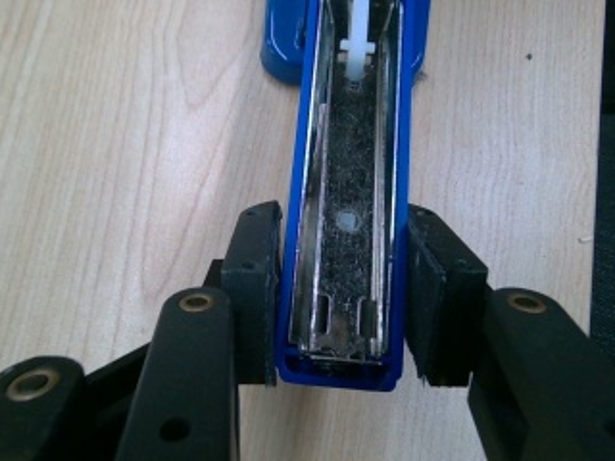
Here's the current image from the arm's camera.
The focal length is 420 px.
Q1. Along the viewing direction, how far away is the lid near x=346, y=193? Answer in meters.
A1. 0.084 meters

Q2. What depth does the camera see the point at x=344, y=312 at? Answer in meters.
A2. 0.078 meters

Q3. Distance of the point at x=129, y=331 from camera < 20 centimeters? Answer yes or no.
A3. Yes

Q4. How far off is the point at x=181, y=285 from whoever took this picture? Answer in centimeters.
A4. 11.7 centimeters

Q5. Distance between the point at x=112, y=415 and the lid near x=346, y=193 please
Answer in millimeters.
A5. 56 millimeters

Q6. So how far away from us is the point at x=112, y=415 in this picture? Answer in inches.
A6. 2.5 inches

